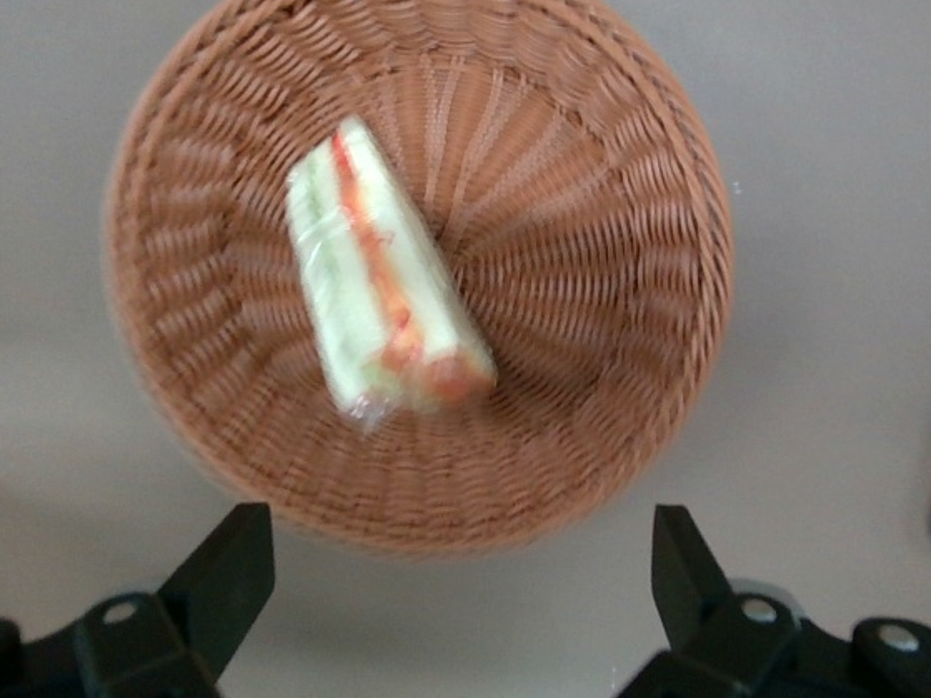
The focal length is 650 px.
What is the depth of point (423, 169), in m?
0.331
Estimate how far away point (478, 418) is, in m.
0.366
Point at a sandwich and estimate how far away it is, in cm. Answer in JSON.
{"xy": [383, 277], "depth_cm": 25.3}
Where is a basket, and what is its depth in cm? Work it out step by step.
Pixel: (645, 165)
Edges: (107, 247), (731, 247)
Size in the image = 731 - 107 = 624 px
True size ~ 28.9 cm
Distance = focal length * true size / size in the image = 650 * 28.9 / 624 = 30.1 cm
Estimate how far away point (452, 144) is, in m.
0.327
